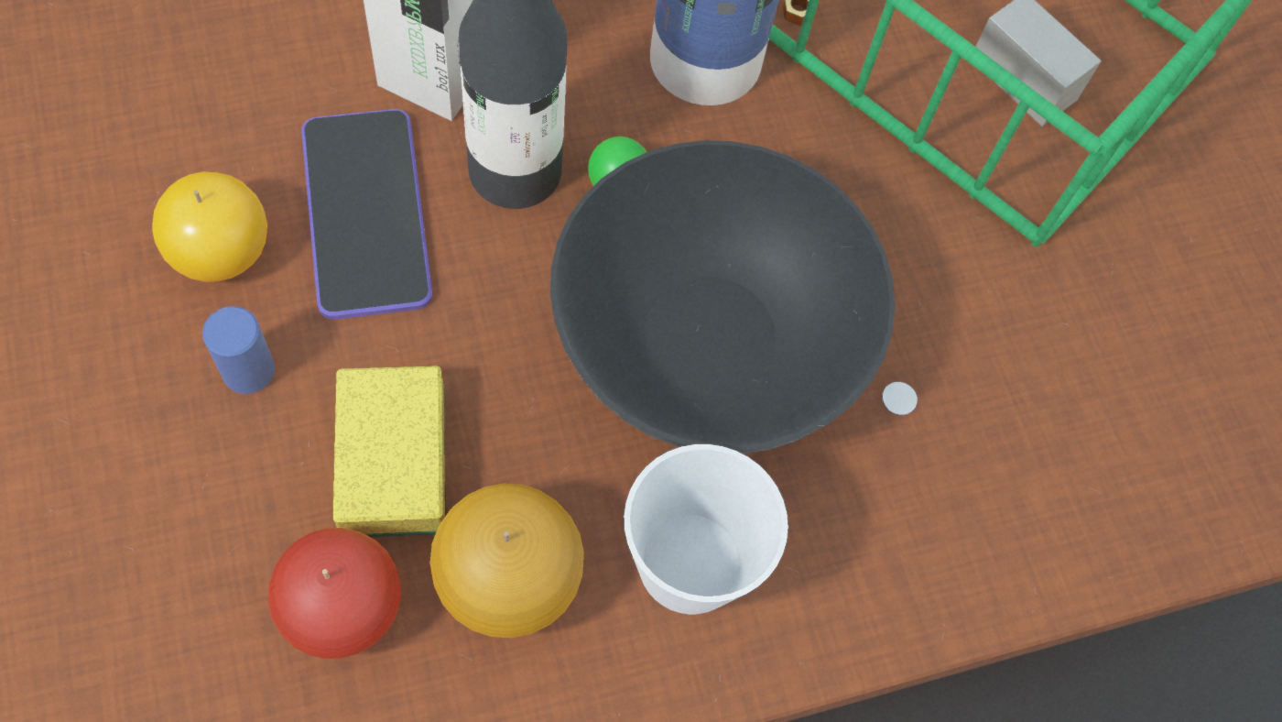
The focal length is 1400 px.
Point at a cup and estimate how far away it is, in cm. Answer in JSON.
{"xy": [704, 527], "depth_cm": 81.0}
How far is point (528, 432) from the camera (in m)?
0.831
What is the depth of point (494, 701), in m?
0.765
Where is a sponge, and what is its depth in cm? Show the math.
Pixel: (389, 451)
Endpoints: (388, 368), (389, 536)
Size in pixels = sqrt((389 - 388)**2 + (536 - 368)**2) = 168 px
Actual size ~ 9.6 cm
Distance from the camera = focal length * actual size / size in pixels = 1400 * 9.6 / 168 = 80.0 cm
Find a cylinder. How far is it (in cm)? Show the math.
Pixel: (239, 349)
Endpoints: (214, 362), (263, 338)
Size in pixels = sqrt((263 - 214)**2 + (362 - 338)**2) = 55 px
Actual size ~ 3.0 cm
Distance from the camera = focal length * actual size / size in pixels = 1400 * 3.0 / 55 = 76.4 cm
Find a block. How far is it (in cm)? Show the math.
Pixel: (1038, 53)
Endpoints: (993, 15), (1086, 83)
Size in pixels = sqrt((1086 - 993)**2 + (83 - 15)**2) = 115 px
Actual size ~ 7.5 cm
Distance from the camera = focal length * actual size / size in pixels = 1400 * 7.5 / 115 = 91.3 cm
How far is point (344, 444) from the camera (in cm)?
78.4
